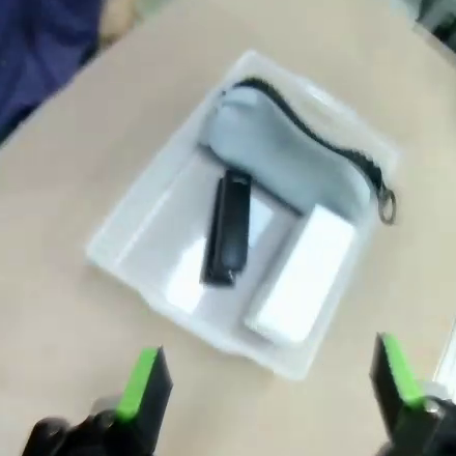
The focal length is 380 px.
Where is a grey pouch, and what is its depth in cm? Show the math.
Position in the image: (255, 133)
Opposite edges: (219, 102), (365, 212)
Size in the image = √((365 − 219)² + (212 − 102)²) = 183 px
Real size ≈ 18.6 cm
Depth = focal length × real size ÷ size in the image = 380 × 18.6 ÷ 183 = 38.6 cm
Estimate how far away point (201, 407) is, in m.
0.34
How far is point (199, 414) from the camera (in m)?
0.34
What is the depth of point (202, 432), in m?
0.34
